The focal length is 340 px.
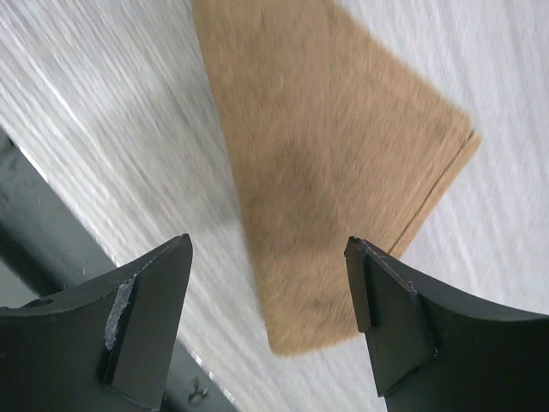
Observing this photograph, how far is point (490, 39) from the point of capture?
0.200m

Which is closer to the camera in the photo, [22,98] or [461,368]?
[461,368]

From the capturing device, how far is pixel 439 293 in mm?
83

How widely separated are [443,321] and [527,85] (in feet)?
0.723

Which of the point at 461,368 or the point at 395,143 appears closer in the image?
the point at 461,368

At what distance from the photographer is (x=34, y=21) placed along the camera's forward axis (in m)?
0.145

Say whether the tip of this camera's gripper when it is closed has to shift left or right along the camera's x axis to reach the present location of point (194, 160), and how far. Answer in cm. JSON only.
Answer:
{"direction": "left", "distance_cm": 4.1}

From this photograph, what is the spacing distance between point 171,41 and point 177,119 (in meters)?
0.036

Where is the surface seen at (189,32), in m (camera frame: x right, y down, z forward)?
(-0.042, -0.083, 0.160)

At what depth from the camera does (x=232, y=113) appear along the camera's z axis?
170 millimetres

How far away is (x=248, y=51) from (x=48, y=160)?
0.110 metres

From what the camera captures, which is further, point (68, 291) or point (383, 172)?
point (383, 172)

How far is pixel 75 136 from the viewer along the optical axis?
16.2 cm

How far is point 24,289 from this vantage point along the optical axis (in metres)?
0.176

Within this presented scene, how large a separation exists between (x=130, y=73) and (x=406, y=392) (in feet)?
0.555

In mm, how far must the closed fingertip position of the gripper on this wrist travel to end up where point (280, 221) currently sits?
47

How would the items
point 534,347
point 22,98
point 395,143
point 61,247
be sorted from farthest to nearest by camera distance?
point 395,143
point 61,247
point 22,98
point 534,347

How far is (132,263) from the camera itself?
0.350 ft

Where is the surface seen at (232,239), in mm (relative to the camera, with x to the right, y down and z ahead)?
(-26, 20, 197)

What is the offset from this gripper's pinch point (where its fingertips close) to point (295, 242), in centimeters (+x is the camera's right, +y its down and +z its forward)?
(1.5, 0.4, 5.2)

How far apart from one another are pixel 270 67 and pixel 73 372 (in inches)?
5.88

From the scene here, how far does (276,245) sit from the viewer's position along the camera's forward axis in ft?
0.656

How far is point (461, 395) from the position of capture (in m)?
0.067

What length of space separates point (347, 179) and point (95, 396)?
164 mm

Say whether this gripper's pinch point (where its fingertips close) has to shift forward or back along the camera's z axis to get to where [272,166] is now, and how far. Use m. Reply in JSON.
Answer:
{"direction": "forward", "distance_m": 0.035}

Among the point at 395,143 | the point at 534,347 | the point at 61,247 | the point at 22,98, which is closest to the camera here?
the point at 534,347

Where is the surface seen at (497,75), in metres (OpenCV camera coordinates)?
(0.139, -0.081, 0.208)
